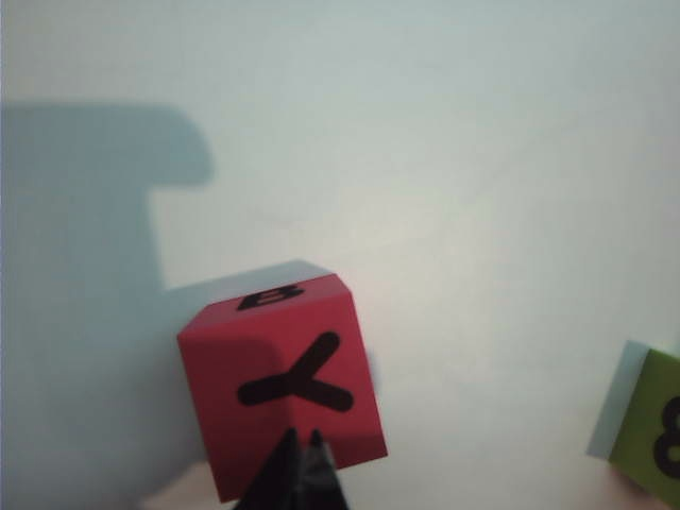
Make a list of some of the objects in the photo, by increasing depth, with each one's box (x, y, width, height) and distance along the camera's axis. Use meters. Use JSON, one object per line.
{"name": "red cube", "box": [178, 274, 209, 228], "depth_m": 0.136}
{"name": "green cube", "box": [609, 350, 71, 158], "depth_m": 0.189}

